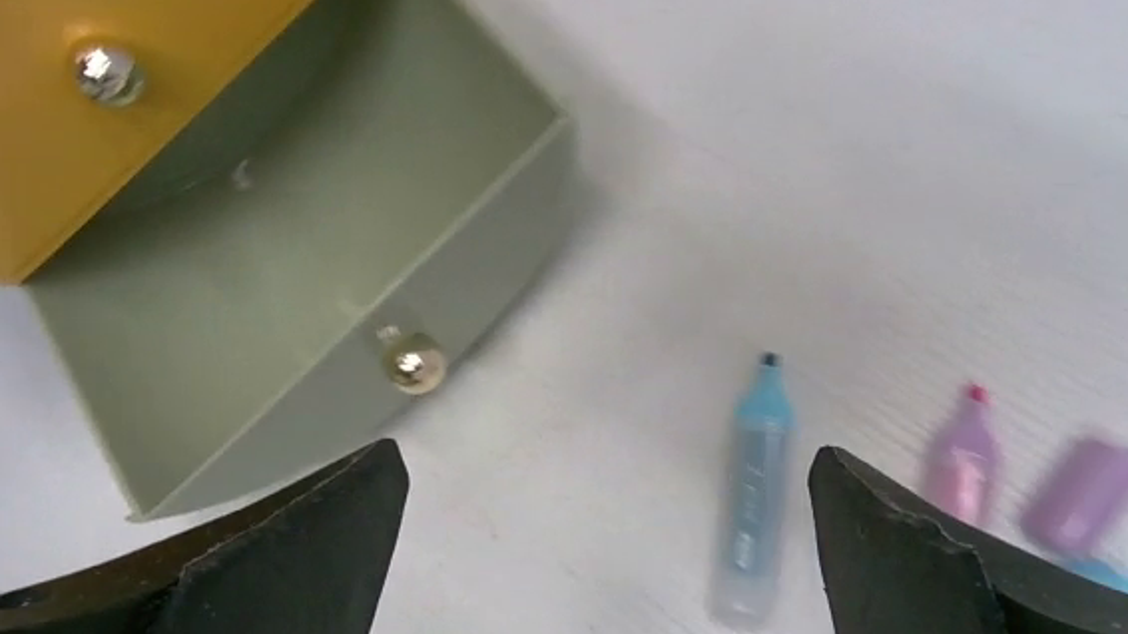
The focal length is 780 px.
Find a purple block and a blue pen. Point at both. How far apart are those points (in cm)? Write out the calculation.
Purple block: pixel (1087, 493), depth ≈ 25.8 cm
Blue pen: pixel (752, 487), depth ≈ 29.7 cm
Difference across the image ≈ 10.6 cm
Depth difference = 29.7 − 25.8 = 3.9 cm
Straight-line distance = √(difference across the image² + depth difference²) = √(10.6² + 3.9²) = 11.3 cm
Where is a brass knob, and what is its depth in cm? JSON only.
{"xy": [413, 365], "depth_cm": 29.5}
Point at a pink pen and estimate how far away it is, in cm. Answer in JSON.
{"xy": [961, 453], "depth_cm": 27.9}
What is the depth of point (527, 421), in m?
0.34
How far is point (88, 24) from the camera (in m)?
0.25
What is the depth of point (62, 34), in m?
0.25
